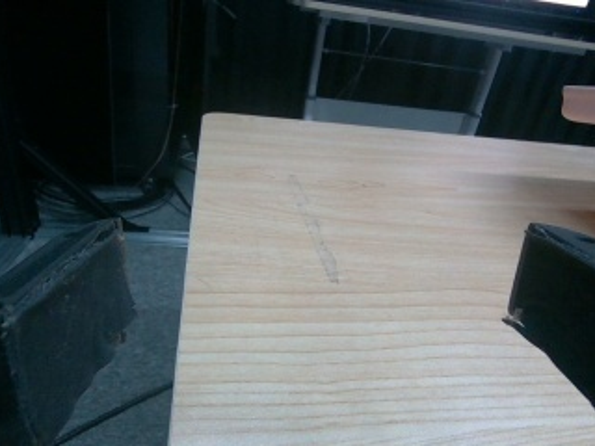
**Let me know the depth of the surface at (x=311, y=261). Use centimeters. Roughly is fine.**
24 cm, roughly.

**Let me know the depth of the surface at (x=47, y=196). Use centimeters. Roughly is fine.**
115 cm, roughly.

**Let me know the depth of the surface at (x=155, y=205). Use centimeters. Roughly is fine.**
126 cm, roughly.

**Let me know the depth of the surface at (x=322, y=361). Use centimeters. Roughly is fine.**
18 cm, roughly.

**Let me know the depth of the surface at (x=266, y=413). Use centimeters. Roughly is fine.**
15 cm, roughly.

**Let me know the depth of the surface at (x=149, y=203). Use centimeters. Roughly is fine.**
124 cm, roughly.

